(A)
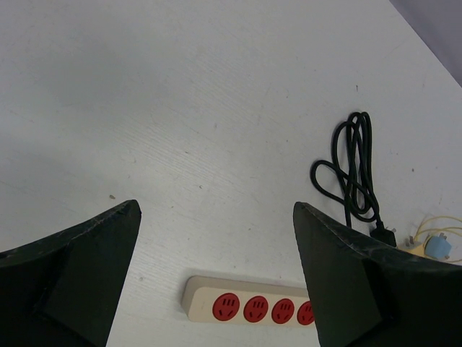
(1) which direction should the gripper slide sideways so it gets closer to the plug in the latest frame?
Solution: right
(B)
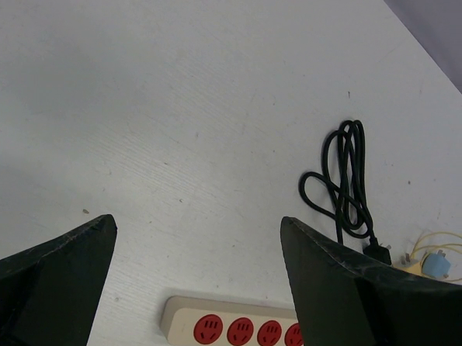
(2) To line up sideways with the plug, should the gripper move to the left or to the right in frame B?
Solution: right
